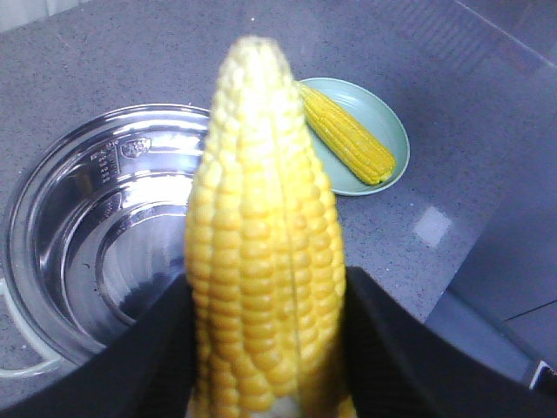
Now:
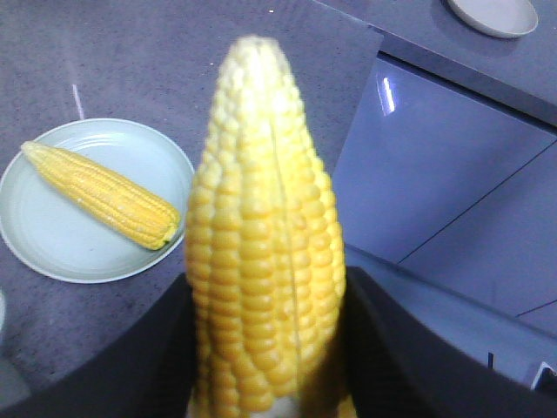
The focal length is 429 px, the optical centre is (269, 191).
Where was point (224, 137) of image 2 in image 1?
moved
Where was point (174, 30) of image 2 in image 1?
[397, 32]
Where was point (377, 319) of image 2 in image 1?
on the gripper
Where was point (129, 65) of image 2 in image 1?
[359, 51]
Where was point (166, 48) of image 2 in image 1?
[389, 44]
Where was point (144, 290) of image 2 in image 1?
[356, 210]
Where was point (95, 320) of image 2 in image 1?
hidden
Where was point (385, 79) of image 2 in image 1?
out of view
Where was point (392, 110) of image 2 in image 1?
out of view
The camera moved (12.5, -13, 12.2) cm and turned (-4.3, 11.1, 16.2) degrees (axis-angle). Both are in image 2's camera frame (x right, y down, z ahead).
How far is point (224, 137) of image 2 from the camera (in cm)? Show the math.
Match in image 1: it moved, so can't triangulate
Depth by eye ≈ 9.5 cm
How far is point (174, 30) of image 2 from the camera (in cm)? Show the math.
Match in image 1: (397, 32)
Lens distortion: small
Corrected for the turn = (397, 32) rotated by (4.3, -11.1, -16.2) degrees = (261, -19)
Shift in x = 261 − 174 = 87 px
Pixels from centre = 261 − 269 = -8 px
Depth = (focal length × move right − pixels from centre × move ahead) / shift = (429 × 12.5 − (-8) × 12.2) / 87 = (5362.5 − (-97.6)) / 87 = 5460.1 / 87 = 62.8 cm
